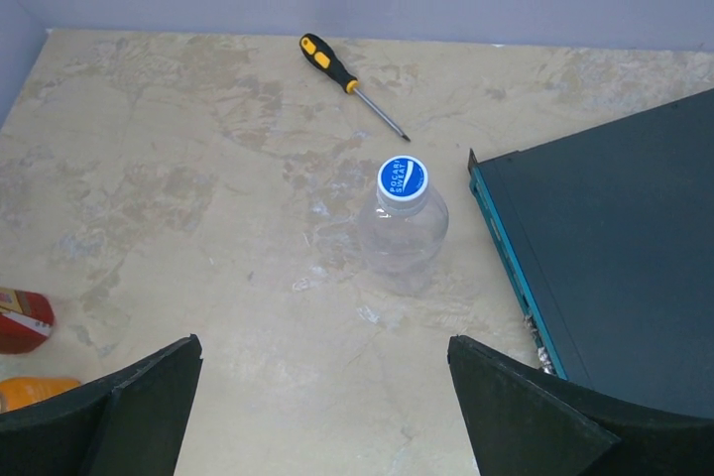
Which way does the small orange bottle at (18, 392) slide in the picture if it's pulled toward the blue cap at (403, 174), left or right?
Answer: right
In image pixel coordinates, with x growing rightward, does the blue cap at (403, 174) have a smaller x value than the small orange bottle at (18, 392)?
Answer: no
Turn the image upside down: which of the blue cap at (403, 174) or the small orange bottle at (18, 392) would now appear higher?
Answer: the small orange bottle
